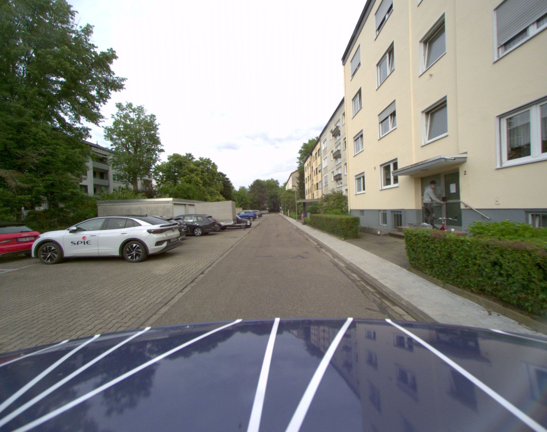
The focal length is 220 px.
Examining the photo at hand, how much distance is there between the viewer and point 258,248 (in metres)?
9.51

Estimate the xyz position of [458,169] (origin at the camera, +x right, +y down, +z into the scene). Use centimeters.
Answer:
(583, -145, 661)

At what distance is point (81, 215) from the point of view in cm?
1693

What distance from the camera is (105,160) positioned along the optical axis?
126 feet

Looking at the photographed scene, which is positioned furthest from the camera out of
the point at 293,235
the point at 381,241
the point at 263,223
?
the point at 263,223

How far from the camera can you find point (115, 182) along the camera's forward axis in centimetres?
4077

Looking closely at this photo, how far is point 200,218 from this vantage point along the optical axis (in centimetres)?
1484

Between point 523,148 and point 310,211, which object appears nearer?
point 523,148

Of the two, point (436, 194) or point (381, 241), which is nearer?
point (436, 194)

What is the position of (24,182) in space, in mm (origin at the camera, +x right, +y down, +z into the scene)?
(-12812, -1719, 11370)

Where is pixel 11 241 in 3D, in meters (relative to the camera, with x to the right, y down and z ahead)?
(-9.14, 0.89, 7.76)

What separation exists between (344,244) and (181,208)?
1474 centimetres

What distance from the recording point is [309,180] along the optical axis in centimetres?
4652

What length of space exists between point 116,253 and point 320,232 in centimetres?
1059

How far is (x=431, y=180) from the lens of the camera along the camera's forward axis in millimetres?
8124

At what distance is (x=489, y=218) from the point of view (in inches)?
227

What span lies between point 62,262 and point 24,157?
922 cm

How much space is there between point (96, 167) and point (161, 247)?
39313 millimetres

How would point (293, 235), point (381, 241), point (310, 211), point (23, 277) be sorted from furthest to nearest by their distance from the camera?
1. point (310, 211)
2. point (293, 235)
3. point (381, 241)
4. point (23, 277)

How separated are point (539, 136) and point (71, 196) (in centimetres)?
2006

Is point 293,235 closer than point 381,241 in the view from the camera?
No

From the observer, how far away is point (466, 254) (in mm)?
3115

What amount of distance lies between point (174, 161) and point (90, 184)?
15921mm
